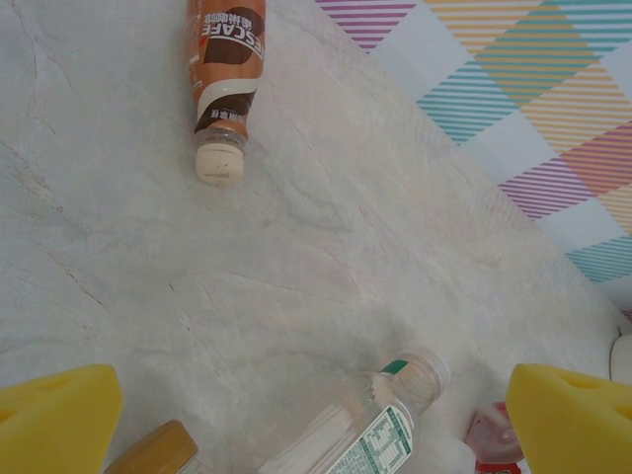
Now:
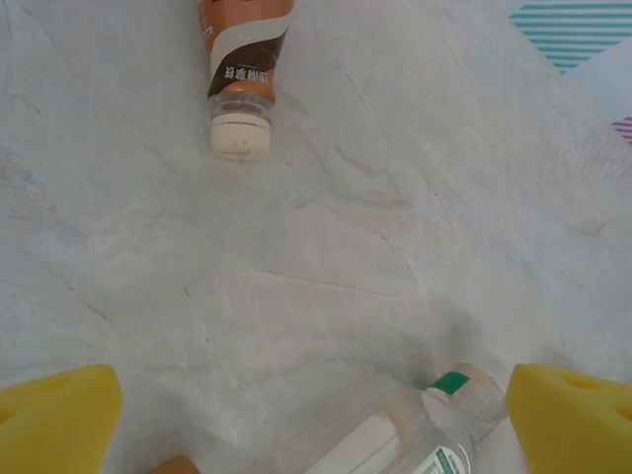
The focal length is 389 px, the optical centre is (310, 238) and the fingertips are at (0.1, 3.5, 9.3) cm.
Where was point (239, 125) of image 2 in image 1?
[222, 152]
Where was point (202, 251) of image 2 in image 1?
[185, 254]
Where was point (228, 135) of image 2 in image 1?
[212, 159]
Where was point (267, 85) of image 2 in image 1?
[242, 125]
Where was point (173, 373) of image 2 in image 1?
[158, 356]
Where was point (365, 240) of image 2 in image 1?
[317, 256]
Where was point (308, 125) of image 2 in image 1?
[270, 164]
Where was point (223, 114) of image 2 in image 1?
[208, 143]
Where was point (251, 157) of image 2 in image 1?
[228, 180]
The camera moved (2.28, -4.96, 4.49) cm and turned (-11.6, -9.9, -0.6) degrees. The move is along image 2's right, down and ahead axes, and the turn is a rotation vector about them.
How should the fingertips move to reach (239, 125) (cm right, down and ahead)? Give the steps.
Match in image 1: (222, 152)
Lens distortion: small
Corrected for the turn = (222, 152) rotated by (11.6, 9.9, 0.6) degrees = (289, 67)
Disparity in y = 67 - 125 = -58 px
Pixels from centre = 67 - 238 = -171 px
Depth = (focal length × move down - pixels from centre × move ahead) / disparity = (389 × (-4.96) - (-171) × 4.49) / (-58) = (-1929.44 - (-767.79)) / (-58) = -1161.65 / (-58) = 20.0 cm
Right of the camera = (x - centre x) × depth / focal length = (239 - 310) × 20.0 / 389 = -3.7 cm
Down from the camera = (y - centre y) × depth / focal length = (125 - 238) × 20.0 / 389 = -5.8 cm
Offset = (right, down, depth) - fingertips = (-3.7, -5.8, 20.0) - (0.1, 3.5, 9.3) = (-3.8, -9.3, 10.7) cm
Between the fingers? no
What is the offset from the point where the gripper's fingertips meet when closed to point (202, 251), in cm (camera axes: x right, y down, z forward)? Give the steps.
Match in image 1: (185, 254)
Lens distortion: small
Corrected for the turn = (185, 254) rotated by (11.6, 9.9, 0.6) degrees = (255, 174)
Disparity in y = 174 - 251 = -77 px
Pixels from centre = 174 - 238 = -64 px
Depth = (focal length × move down - pixels from centre × move ahead) / disparity = (389 × (-4.96) - (-64) × 4.49) / (-77) = (-1929.44 - (-287.36)) / (-77) = -1642.08 / (-77) = 21.3 cm
Right of the camera = (x - centre x) × depth / focal length = (202 - 310) × 21.3 / 389 = -5.9 cm
Down from the camera = (y - centre y) × depth / focal length = (251 - 238) × 21.3 / 389 = 0.7 cm
Offset = (right, down, depth) - fingertips = (-5.9, 0.7, 21.3) - (0.1, 3.5, 9.3) = (-6.0, -2.8, 12.0) cm
Between the fingers? no
